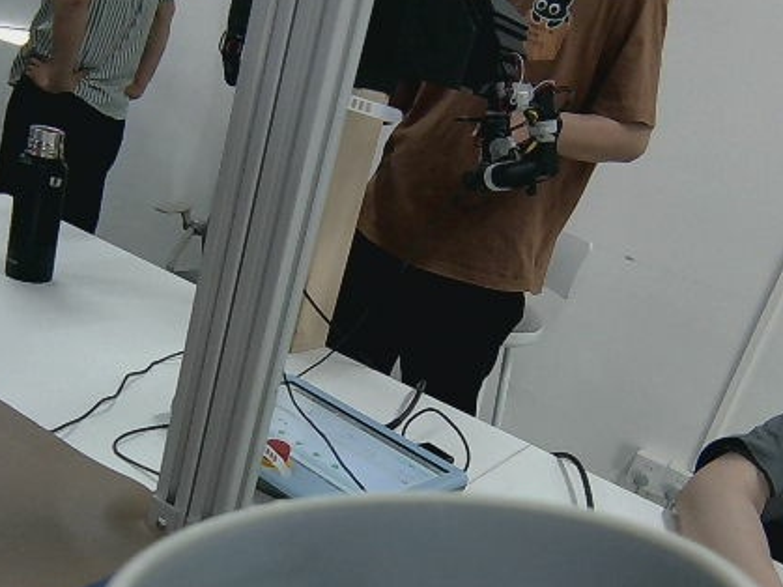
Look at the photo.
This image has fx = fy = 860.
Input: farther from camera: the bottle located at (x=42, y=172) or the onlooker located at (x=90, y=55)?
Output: The onlooker
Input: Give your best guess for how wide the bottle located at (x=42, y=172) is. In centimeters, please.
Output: Approx. 6.5 cm
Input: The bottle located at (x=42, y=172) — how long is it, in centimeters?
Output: Approx. 23.1 cm
